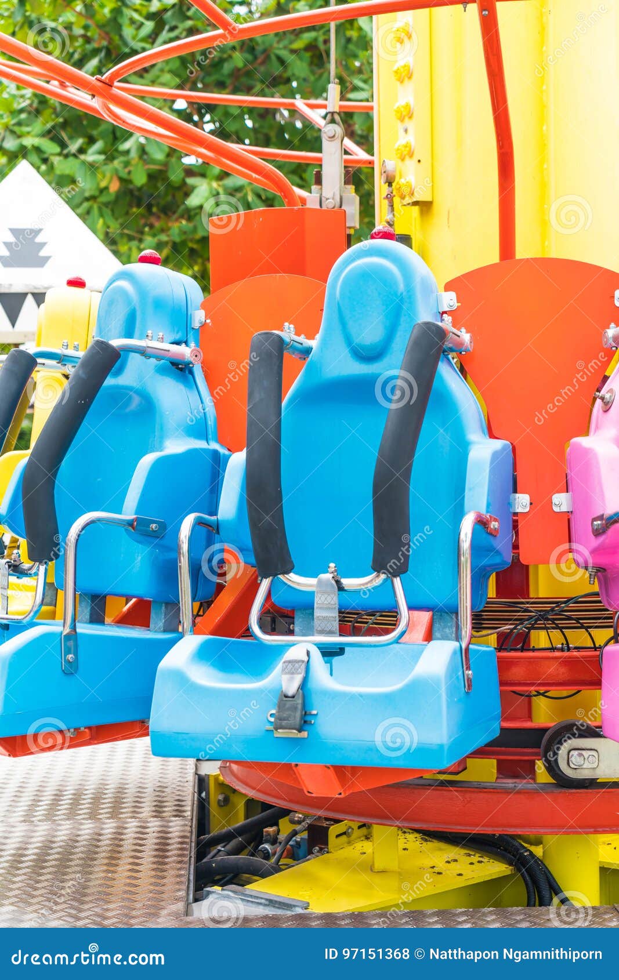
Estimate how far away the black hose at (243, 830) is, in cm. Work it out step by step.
Edge pixels: (198, 848), (288, 810)
Real span ≈ 31.0 cm
Span in the image = √((288 - 198)² + (848 - 810)²) = 98 px
Focal length ≈ 1090 px
Depth = focal length · real span / span in the image = 1090 · 31.0 / 98 = 344.8 cm
